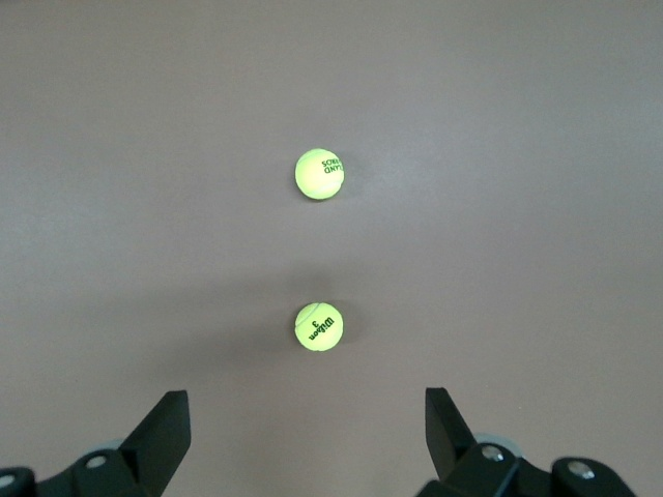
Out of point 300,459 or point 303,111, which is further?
point 300,459

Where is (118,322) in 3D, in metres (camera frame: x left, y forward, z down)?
(0.326, 0.603, 0.110)

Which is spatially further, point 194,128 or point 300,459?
point 300,459

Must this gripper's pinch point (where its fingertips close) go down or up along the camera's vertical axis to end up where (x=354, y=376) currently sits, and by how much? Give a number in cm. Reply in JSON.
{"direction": "down", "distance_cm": 13.4}

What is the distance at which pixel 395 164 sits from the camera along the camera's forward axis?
0.588m

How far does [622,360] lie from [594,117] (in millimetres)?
374

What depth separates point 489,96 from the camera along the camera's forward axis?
1.907 ft

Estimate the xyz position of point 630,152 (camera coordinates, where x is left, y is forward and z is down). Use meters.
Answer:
(-0.440, 0.589, -0.145)

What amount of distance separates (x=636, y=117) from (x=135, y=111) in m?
0.735

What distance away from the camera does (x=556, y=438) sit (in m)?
0.625

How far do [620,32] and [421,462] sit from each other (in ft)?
2.320

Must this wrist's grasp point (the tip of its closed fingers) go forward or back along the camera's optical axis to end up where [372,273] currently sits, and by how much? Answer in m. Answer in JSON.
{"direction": "forward", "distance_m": 0.437}

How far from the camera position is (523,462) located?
4.16 inches

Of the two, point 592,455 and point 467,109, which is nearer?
point 467,109

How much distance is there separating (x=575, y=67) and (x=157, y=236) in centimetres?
66.1

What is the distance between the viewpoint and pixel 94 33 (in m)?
0.570

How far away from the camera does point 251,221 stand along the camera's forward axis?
1.946 feet

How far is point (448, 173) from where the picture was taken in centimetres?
59.0

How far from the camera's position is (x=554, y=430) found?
0.624 metres

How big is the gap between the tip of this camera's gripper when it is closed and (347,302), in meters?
0.442

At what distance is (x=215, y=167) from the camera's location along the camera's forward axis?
586 millimetres

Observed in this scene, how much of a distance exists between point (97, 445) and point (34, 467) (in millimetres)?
103

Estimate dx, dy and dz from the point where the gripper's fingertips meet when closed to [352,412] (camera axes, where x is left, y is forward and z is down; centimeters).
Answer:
(-4.0, 45.5, 19.2)

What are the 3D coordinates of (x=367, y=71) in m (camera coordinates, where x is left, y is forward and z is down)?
(-0.048, 0.577, -0.258)

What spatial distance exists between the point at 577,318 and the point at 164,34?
74.5 cm
